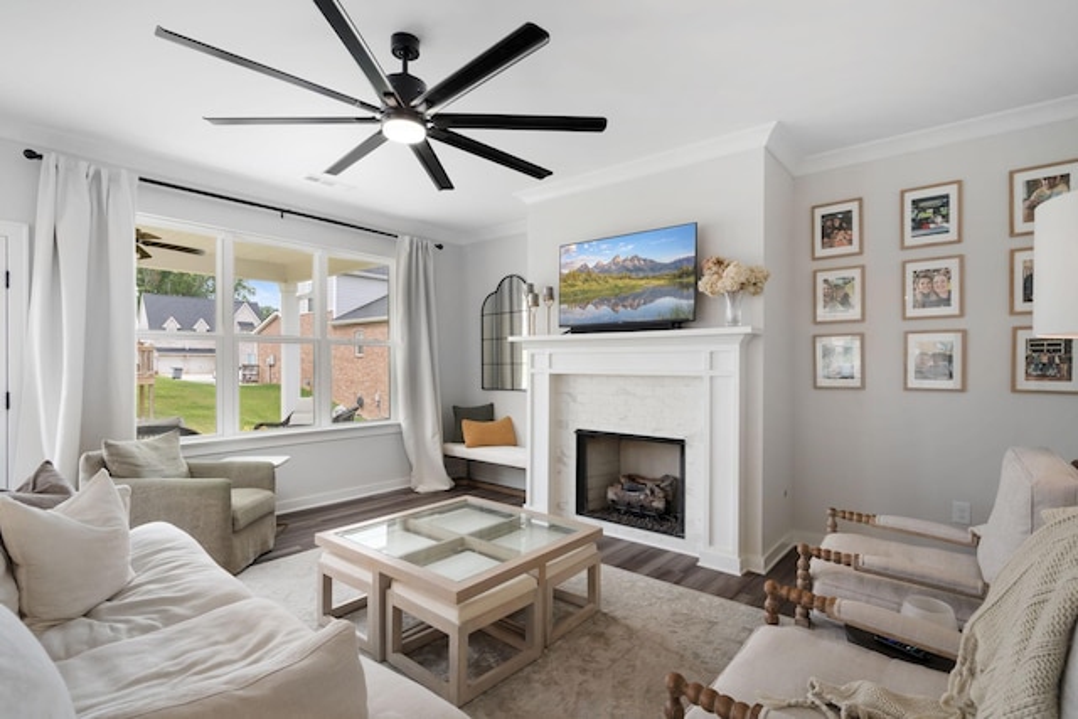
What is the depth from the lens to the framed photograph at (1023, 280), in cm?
287.1
